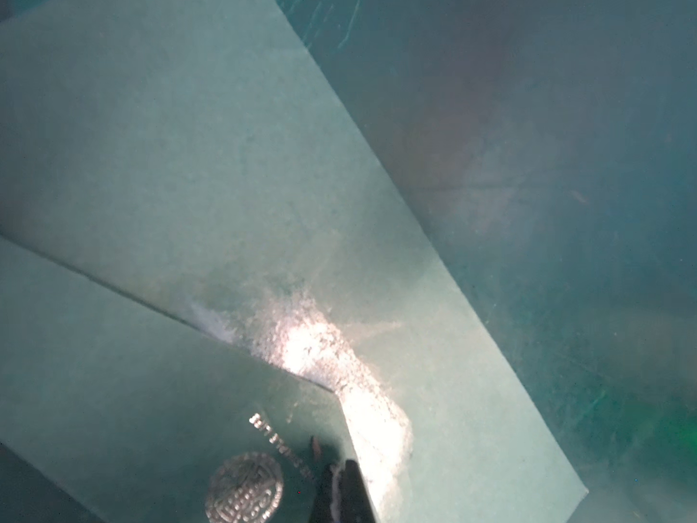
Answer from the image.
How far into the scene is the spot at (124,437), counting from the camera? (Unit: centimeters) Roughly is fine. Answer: Its depth is about 8 cm.
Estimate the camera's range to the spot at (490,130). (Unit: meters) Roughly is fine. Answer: Close to 0.12 m.
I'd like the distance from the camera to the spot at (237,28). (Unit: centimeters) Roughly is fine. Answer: That's 9 cm.
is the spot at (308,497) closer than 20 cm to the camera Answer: yep
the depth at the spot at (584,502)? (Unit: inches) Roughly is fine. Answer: About 5 in from the camera.
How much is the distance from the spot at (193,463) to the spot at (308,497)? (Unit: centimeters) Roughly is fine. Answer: My estimate is 3 cm.
